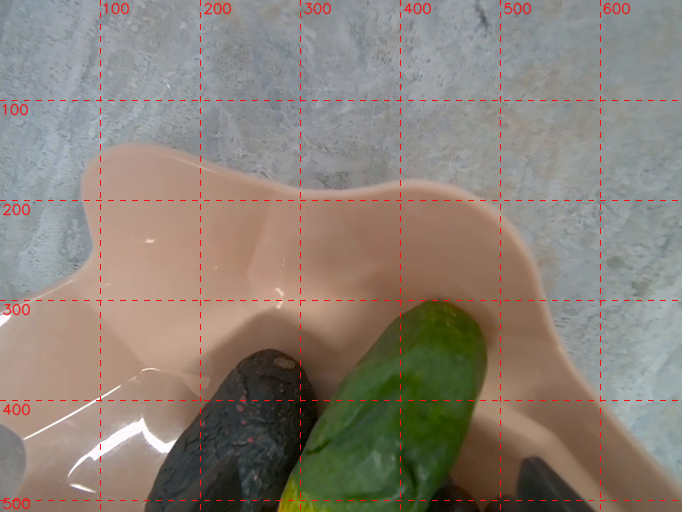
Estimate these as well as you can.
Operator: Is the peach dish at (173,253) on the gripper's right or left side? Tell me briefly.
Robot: Left, no doubt.
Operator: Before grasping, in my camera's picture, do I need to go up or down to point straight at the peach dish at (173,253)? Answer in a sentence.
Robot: The gripper should go up.
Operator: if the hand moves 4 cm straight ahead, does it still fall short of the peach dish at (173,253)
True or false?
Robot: true
